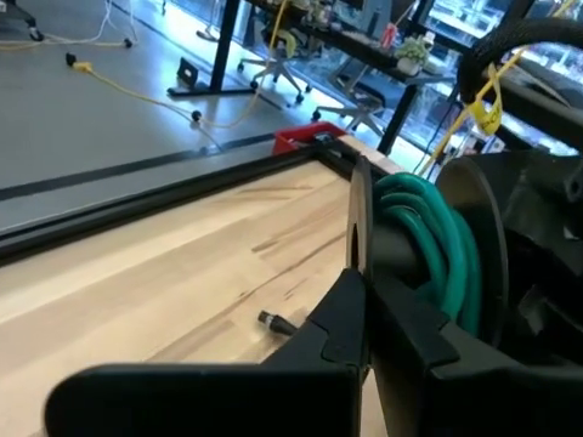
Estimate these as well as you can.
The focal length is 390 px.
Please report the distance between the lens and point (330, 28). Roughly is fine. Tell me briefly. I'd estimate 2.1 meters.
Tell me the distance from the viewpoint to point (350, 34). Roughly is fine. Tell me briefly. Somewhere near 2.0 meters.
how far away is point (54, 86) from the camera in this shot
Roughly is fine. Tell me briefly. It's roughly 2.4 meters from the lens.
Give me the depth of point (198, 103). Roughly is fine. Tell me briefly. Depth: 2.9 meters.
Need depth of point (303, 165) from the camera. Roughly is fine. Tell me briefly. 0.7 meters.
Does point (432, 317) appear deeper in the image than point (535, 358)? no
